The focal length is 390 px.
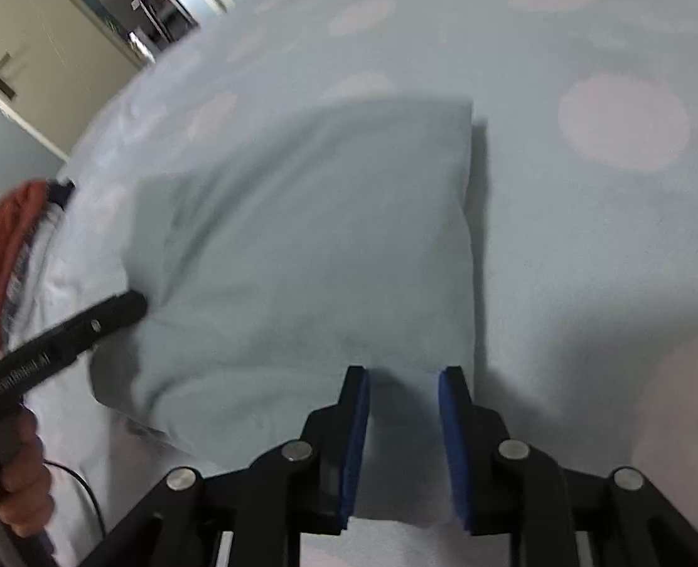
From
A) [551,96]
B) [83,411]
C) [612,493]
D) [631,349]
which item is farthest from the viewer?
[83,411]

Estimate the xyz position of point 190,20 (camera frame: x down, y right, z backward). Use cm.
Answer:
(-213.1, -140.2, -246.3)

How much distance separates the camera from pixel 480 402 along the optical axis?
0.132m

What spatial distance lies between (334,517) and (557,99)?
20.9cm

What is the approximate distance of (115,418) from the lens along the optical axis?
0.242 m

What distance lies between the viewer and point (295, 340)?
0.161m

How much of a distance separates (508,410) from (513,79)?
18.0 cm

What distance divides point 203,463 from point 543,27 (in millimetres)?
339

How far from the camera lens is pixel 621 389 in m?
0.108

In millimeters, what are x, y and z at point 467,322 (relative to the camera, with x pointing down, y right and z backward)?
(14, 43, -136)

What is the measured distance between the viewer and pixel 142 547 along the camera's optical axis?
5.6 cm

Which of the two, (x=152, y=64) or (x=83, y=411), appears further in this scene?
(x=152, y=64)

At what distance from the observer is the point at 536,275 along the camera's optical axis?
0.461 ft

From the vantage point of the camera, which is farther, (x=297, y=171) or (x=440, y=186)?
(x=297, y=171)

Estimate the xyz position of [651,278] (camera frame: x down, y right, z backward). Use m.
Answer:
(-0.002, 0.114, -0.115)

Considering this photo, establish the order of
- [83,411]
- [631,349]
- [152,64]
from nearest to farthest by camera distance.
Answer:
[631,349] < [83,411] < [152,64]

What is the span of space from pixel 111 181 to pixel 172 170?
18.3 centimetres

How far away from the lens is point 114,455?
0.751 feet

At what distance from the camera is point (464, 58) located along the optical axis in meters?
0.213

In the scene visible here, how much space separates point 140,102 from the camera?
0.572 m

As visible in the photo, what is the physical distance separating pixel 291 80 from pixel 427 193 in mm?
219

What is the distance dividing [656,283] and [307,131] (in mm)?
181
